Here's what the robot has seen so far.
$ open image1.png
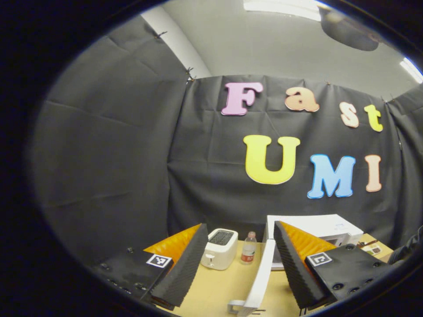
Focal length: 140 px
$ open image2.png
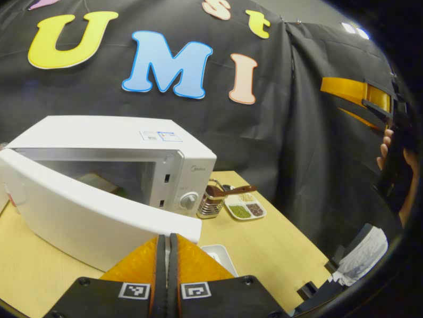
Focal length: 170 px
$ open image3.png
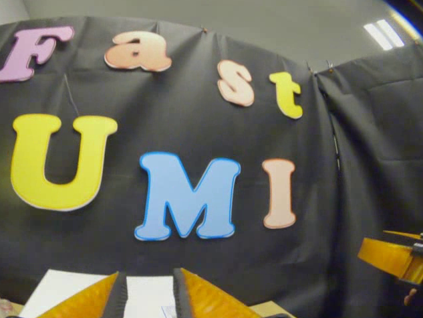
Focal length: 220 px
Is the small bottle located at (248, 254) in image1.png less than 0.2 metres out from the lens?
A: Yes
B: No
B

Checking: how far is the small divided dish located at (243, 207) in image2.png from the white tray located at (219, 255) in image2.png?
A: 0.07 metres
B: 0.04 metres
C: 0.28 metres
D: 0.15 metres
C

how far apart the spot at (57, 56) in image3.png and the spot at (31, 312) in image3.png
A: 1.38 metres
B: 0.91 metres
B

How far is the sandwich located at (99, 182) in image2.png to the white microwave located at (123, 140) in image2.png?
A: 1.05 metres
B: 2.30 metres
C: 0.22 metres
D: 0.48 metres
C

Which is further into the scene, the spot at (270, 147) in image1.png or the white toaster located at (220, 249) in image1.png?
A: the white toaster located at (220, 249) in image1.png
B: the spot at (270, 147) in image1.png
B

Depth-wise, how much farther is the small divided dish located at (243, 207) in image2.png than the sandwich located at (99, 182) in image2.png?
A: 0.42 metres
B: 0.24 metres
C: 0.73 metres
B

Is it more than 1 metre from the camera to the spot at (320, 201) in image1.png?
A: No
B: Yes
A

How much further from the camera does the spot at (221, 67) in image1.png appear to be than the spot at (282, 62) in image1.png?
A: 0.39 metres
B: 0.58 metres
B

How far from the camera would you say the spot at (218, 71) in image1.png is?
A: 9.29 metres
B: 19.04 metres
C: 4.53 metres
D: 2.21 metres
D

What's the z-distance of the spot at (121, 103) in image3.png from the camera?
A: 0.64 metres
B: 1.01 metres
A

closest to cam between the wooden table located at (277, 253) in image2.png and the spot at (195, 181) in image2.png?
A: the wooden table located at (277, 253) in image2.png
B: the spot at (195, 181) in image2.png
B

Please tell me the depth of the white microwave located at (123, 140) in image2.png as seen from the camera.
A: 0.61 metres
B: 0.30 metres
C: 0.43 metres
B

